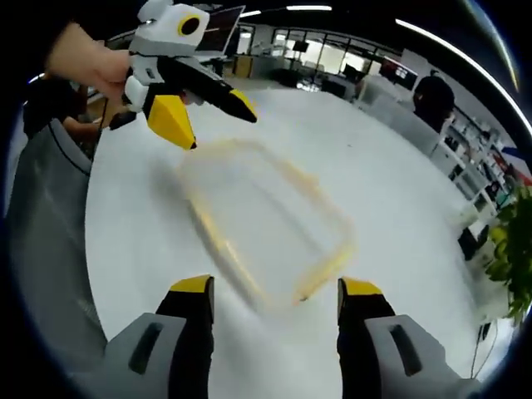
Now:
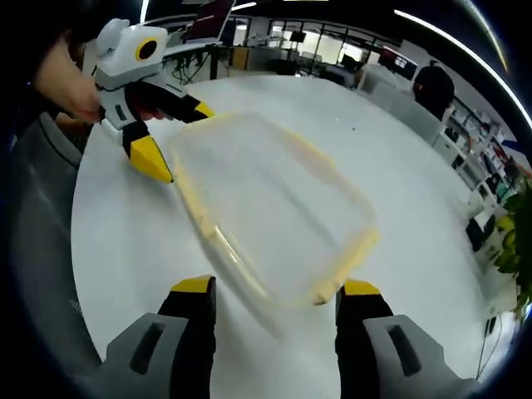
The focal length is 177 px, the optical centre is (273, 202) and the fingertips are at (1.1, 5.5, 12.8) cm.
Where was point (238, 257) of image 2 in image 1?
[236, 259]
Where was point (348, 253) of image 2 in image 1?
[328, 259]
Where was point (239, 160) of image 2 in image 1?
[240, 179]
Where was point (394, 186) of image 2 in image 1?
[384, 199]
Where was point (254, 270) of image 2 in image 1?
[249, 273]
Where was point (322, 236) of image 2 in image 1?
[308, 245]
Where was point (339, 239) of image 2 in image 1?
[322, 248]
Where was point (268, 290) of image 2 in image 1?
[260, 290]
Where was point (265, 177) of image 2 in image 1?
[262, 194]
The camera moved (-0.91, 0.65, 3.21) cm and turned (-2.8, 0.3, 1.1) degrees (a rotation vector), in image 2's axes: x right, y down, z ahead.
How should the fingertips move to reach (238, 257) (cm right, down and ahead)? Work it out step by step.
Same point in image 1: (236, 259)
Lens distortion: small
Without the rotation = (236, 259) rotated by (2.8, -0.3, -1.1) degrees = (237, 250)
Shift in y = 250 - 257 = -7 px, too small to triangulate
Depth ~ 15.2 cm
Right of the camera ~ -3.1 cm
Down from the camera ~ 5.0 cm
From the fingertips = (right, down, depth) - fingertips = (-3.1, 5.0, 15.2) - (1.1, 5.5, 12.8) = (-4.2, -0.5, 2.4) cm
Between the fingers? no
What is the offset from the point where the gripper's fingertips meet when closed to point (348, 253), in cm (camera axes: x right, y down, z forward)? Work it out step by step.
Same point in image 1: (328, 259)
Lens distortion: too large to triangulate
Depth ~ 17.1 cm
Right of the camera ~ 8.0 cm
Down from the camera ~ 5.4 cm
From the fingertips = (right, down, depth) - fingertips = (8.0, 5.4, 17.1) - (1.1, 5.5, 12.8) = (6.9, -0.1, 4.3) cm
Between the fingers? no
